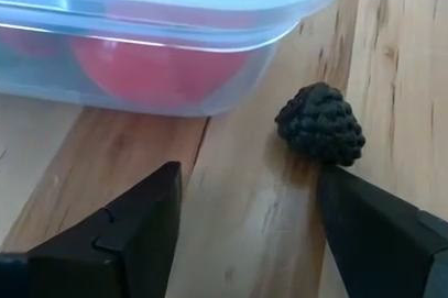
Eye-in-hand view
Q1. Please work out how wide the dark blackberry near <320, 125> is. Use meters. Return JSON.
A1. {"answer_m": 0.026}

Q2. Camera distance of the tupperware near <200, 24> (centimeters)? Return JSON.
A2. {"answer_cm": 7.3}

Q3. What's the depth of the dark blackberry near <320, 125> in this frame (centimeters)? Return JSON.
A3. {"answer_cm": 10.3}

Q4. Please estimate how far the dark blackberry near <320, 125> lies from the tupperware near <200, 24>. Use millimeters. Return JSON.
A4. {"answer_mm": 49}

